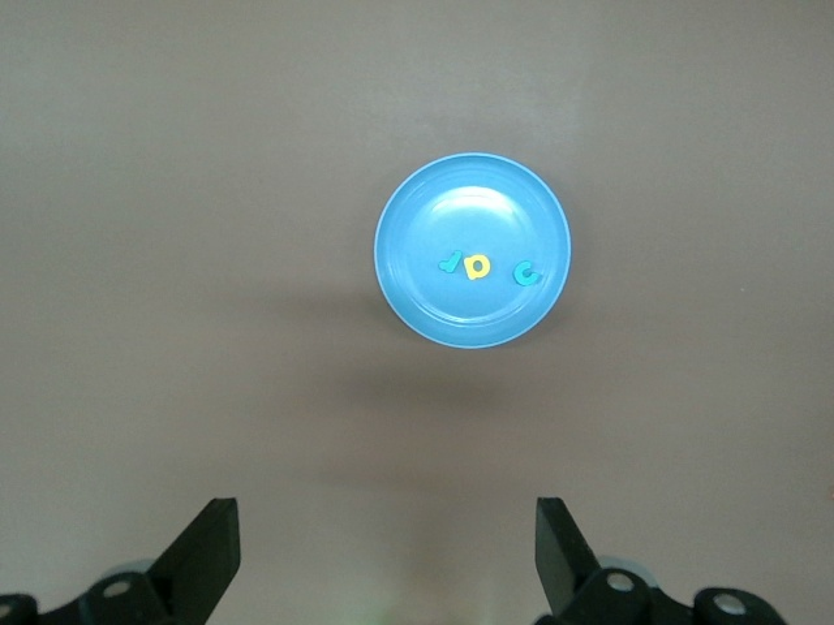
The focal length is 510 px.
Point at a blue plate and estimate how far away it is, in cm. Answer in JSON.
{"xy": [473, 235], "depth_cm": 52.5}
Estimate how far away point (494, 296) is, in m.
0.537
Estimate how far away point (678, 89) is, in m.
0.487
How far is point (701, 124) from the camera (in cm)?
49.3
